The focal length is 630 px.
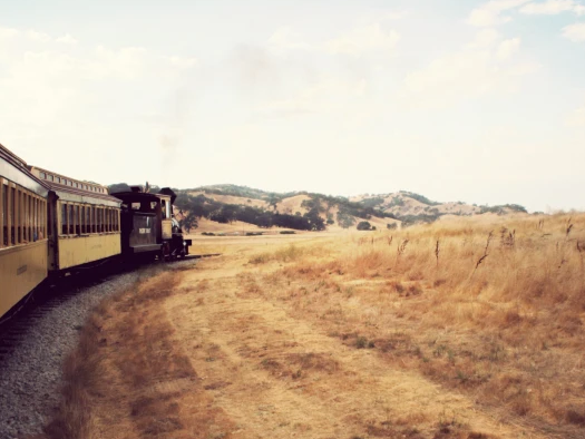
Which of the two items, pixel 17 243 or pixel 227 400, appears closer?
pixel 227 400

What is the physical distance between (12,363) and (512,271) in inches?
345

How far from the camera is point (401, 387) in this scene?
7692 mm

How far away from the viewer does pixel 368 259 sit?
17.8 metres

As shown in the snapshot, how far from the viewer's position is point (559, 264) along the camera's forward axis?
38.7 ft

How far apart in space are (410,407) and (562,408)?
5.20 ft

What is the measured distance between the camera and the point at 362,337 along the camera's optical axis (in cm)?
1023

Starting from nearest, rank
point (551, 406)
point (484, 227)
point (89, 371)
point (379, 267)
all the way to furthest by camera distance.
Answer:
point (551, 406) → point (89, 371) → point (379, 267) → point (484, 227)

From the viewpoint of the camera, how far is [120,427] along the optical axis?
710 cm

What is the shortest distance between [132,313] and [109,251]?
853 centimetres

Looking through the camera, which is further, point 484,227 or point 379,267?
point 484,227

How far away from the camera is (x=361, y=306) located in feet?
41.1

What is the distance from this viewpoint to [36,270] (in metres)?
12.4

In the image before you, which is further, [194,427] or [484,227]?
[484,227]

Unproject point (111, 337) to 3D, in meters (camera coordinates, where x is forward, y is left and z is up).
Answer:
(11.95, 3.40, -2.22)

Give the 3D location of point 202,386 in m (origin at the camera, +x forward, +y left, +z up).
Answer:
(8.42, 1.21, -2.23)

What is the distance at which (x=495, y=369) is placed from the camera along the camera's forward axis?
793cm

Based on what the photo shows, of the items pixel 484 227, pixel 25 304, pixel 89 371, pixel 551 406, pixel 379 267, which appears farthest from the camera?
pixel 484 227

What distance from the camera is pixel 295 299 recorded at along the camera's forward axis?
14415 mm

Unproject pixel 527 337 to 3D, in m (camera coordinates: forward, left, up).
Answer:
(9.08, -3.44, -1.72)

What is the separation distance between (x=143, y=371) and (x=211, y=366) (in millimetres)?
986

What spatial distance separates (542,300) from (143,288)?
11.5m

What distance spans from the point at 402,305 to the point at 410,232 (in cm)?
1295
